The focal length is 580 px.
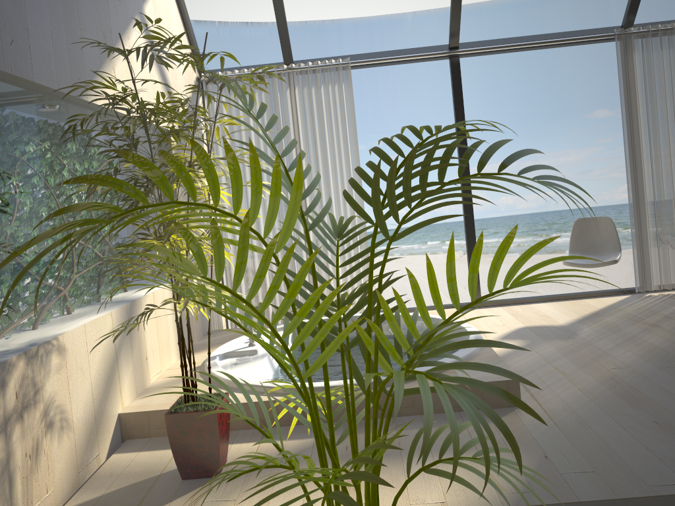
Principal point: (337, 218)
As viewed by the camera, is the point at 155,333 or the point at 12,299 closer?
the point at 12,299

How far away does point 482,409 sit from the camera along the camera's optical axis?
84 centimetres

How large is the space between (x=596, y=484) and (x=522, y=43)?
3.52m

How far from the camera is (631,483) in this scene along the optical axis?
1873 mm

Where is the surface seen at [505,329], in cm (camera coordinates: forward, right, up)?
(400, 115, -76)

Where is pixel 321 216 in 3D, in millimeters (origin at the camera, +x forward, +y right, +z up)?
(1214, -34, 3)

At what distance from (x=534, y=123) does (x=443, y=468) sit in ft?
44.4

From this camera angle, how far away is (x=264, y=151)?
15.4 feet

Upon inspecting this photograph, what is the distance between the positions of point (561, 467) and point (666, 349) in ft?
5.18

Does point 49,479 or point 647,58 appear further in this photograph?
point 647,58

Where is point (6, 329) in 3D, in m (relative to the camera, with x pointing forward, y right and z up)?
(1.98, -1.12, -0.38)

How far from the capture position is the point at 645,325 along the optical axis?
12.3 feet

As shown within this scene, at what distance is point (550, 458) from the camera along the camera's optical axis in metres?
2.10

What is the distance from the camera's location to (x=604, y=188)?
14.1 m

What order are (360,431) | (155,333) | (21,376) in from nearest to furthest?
(21,376) → (360,431) → (155,333)

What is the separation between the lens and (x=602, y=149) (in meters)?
14.1

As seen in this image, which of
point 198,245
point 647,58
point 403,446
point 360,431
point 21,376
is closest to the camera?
point 198,245

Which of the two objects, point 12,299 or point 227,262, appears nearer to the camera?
point 12,299

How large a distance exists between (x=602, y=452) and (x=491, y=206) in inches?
514

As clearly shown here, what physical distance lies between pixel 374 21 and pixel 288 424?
13640mm

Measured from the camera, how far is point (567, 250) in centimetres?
1443

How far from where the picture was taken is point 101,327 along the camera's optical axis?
258cm

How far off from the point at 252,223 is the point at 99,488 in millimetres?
1740
